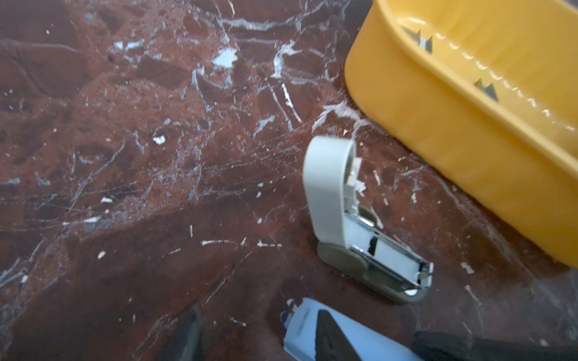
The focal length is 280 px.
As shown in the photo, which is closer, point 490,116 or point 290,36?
point 490,116

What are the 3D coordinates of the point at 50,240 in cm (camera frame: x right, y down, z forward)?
(-11.3, 2.6, 12.2)

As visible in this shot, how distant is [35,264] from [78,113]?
3.07 inches

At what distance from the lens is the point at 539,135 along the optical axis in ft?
0.507

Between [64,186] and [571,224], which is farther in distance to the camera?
[571,224]

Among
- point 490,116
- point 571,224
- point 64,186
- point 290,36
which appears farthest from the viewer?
point 290,36

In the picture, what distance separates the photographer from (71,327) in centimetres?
11.4

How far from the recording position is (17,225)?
120mm

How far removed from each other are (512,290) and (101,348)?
0.768 feet

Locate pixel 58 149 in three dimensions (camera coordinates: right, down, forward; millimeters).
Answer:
(-124, -16, 137)

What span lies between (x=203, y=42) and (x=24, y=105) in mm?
115

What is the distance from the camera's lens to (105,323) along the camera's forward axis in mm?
119

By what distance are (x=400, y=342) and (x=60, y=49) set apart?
255 mm

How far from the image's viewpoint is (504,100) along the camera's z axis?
0.272 meters

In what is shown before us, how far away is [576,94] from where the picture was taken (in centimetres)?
26.4

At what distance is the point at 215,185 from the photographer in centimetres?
15.9

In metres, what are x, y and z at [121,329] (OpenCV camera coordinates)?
(-0.075, 0.062, 0.120)

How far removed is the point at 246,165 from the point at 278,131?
3.4 centimetres

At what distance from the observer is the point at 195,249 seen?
0.468ft

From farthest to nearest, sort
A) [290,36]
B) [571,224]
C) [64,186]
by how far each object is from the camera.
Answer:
[290,36] → [571,224] → [64,186]

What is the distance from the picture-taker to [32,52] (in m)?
0.151

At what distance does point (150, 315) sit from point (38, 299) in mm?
48

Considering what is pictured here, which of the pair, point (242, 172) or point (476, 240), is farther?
point (476, 240)
